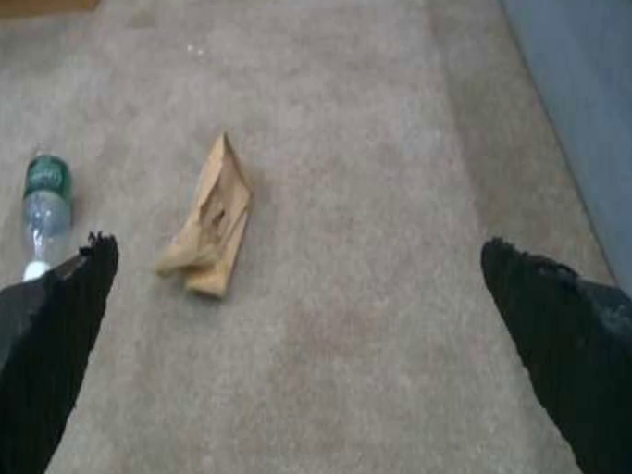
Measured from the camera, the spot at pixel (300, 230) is 22 in away.
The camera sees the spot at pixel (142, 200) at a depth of 24 in.
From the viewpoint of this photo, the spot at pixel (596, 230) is 21 in away.
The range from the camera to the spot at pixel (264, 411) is 17 in.
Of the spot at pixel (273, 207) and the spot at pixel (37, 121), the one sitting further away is the spot at pixel (37, 121).
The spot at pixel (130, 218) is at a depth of 23 in.
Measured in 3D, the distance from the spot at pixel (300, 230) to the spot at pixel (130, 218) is 9 in.
